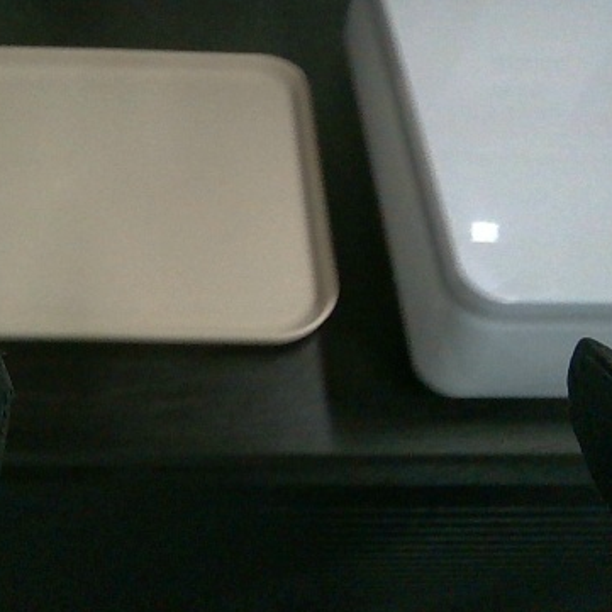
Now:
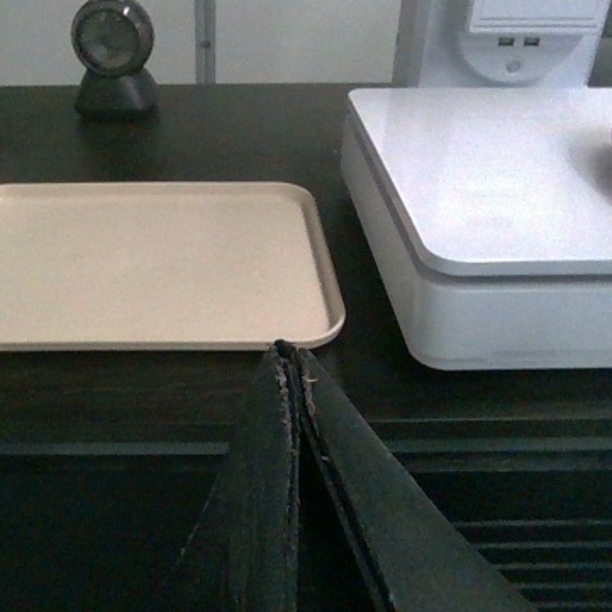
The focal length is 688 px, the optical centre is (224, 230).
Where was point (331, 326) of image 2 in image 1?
[318, 309]
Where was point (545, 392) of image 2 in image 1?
[569, 420]
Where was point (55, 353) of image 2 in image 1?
out of view
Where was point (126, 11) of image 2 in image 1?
out of view
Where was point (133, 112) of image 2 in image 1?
out of view
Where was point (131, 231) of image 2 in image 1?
[69, 127]
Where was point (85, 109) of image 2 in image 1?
out of view
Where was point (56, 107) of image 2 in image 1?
out of view
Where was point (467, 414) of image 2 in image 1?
[473, 453]
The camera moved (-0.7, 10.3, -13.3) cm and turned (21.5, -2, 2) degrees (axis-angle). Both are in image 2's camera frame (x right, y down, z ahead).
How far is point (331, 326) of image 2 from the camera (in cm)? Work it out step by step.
In image 1: (318, 309)
Lens distortion: small
Corrected for the turn = (318, 309) rotated by (-21.5, 2, -2) degrees = (364, 593)
Parallax in y = 593 - 326 = 267 px
Pixels from centre = 593 - 230 = 363 px
Depth = (focal length * move down - pixels from centre * move ahead) / parallax = (688 * 10.3 - 363 * (-13.3)) / 267 = (7086.4 - (-4827.9)) / 267 = 11914.3 / 267 = 44.6 cm
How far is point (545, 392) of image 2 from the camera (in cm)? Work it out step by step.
In image 1: (569, 420)
Lens distortion: small
Corrected for the turn = (569, 420) rotated by (-21.5, 2, -2) degrees = (688, 739)
Parallax in y = 739 - 392 = 347 px
Pixels from centre = 739 - 230 = 509 px
Depth = (focal length * move down - pixels from centre * move ahead) / parallax = (688 * 10.3 - 509 * (-13.3)) / 347 = (7086.4 - (-6769.7)) / 347 = 13856.1 / 347 = 39.9 cm
